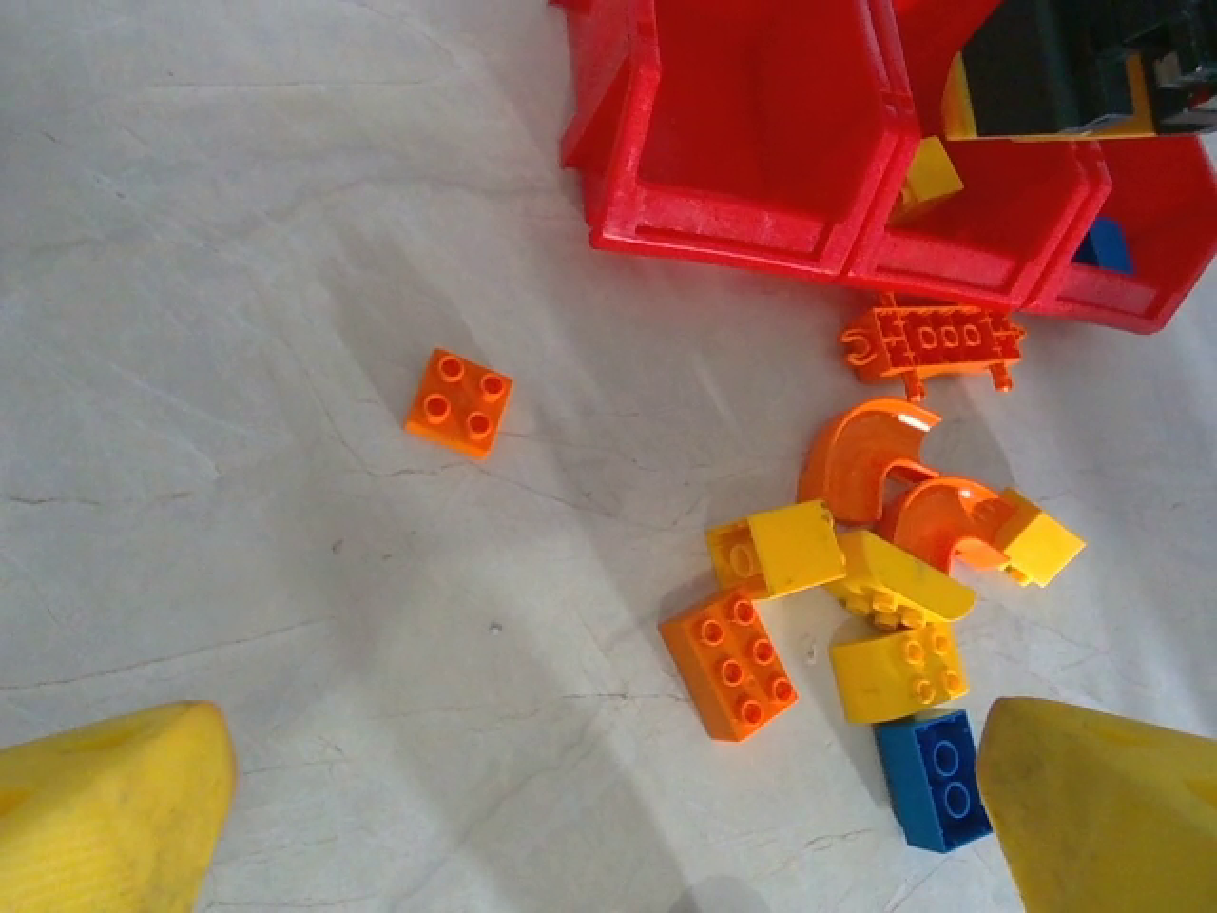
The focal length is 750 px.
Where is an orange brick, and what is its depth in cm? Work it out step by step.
Pixel: (719, 645)
Edge pixels: (700, 606), (760, 727)
Size in the image = √((760 − 700)² + (727 − 606)²) = 135 px
Actual size ≈ 4.7 cm
Depth = focal length × actual size ÷ size in the image = 750 × 4.7 ÷ 135 = 26.1 cm
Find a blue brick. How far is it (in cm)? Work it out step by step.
Pixel: (927, 752)
Edge pixels: (919, 718), (952, 849)
Size in the image = √((952 − 919)² + (849 − 718)²) = 135 px
Actual size ≈ 5.0 cm
Depth = focal length × actual size ÷ size in the image = 750 × 5.0 ÷ 135 = 27.8 cm
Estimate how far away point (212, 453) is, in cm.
24.0
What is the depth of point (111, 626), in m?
0.22
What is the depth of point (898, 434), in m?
0.35
